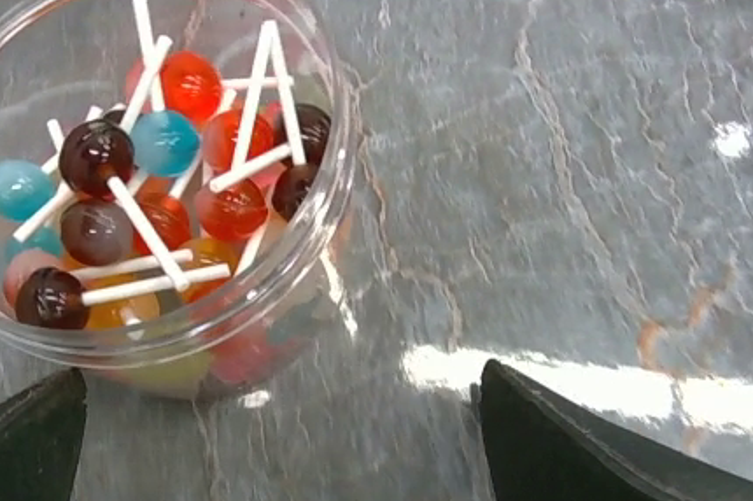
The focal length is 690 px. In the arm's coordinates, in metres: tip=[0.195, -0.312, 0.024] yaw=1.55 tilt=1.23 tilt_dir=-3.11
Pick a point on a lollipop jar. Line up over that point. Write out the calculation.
Lollipop jar: at (32, 42)
Where the gripper would land: (292, 396)
Gap right in the picture ≈ -0.076 m
Gap up in the picture ≈ 0.107 m
Picture right, in the arm's axes = (cos(yaw), sin(yaw)) = (cos(1.55), sin(1.55)) = (0.021, 1.000)
Picture up, in the arm's axes = (-sin(yaw), cos(yaw)) = (-1.000, 0.021)
Move = gap right × picture right + gap up × picture up = -0.076 × (0.021, 1.000) + 0.107 × (-1.000, 0.021) = (-0.109, -0.074) m
Target = tip + move = (0.195, -0.312) + (-0.109, -0.074) = (0.086, -0.386) m
Length of the move = √((-0.109)² + (-0.074)²) = 0.132 m
Lined up already (within 0.02 m)? 0.132 ≥ 0.02, so no
